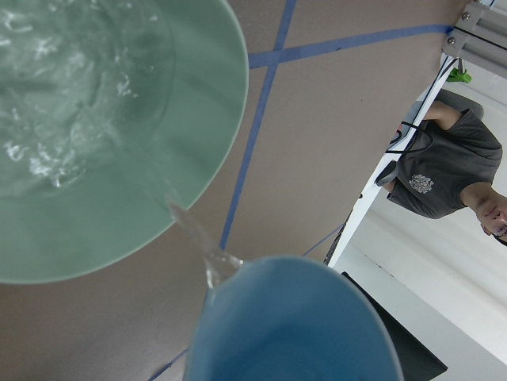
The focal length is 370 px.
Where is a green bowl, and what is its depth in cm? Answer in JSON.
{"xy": [64, 233], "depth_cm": 14.9}
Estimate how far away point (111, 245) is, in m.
0.159
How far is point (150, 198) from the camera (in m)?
0.172
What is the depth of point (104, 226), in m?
0.160
